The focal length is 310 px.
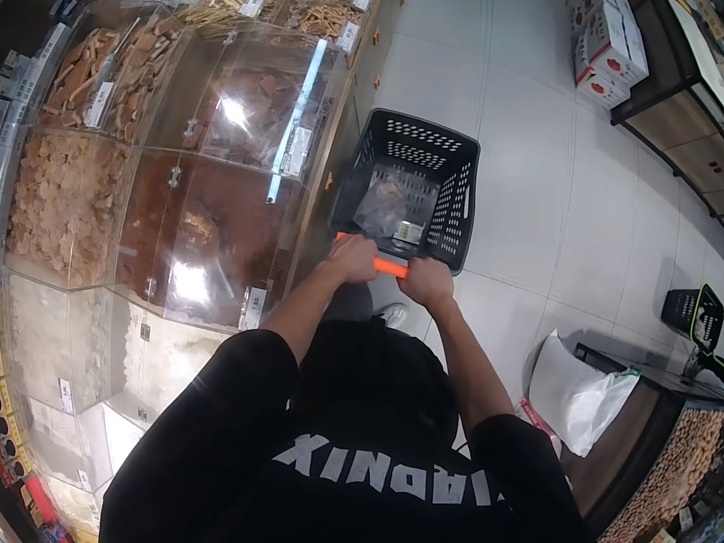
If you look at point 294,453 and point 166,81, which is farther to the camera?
point 166,81

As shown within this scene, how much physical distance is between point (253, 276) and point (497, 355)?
1.344 metres

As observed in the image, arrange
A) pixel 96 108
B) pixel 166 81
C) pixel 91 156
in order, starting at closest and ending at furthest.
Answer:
pixel 96 108 < pixel 91 156 < pixel 166 81

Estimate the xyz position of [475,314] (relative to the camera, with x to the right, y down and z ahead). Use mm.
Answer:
(577, 215, 1491)

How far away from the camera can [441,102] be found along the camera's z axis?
4.654 ft

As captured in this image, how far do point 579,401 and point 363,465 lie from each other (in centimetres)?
134.3

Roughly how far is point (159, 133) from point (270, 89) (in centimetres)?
31.8

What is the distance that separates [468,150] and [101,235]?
107.8cm

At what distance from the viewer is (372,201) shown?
117.6cm

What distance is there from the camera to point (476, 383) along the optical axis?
0.406m

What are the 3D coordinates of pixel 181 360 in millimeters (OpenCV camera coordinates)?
(-446, 223, 653)

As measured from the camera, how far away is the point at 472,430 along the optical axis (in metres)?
0.375

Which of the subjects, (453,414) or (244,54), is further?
(244,54)

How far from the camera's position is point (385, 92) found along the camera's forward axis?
4.768 ft

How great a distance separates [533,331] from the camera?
1429 mm

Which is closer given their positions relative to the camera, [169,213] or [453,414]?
[453,414]

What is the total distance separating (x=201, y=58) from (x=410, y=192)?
0.976 metres

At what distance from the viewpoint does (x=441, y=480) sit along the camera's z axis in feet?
0.817

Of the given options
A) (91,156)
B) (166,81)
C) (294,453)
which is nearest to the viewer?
(294,453)

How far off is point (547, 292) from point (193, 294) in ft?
5.130

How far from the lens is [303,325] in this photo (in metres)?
0.415

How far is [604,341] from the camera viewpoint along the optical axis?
4.995ft

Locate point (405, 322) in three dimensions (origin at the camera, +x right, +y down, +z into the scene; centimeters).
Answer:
(19.2, 22.4, 135.1)
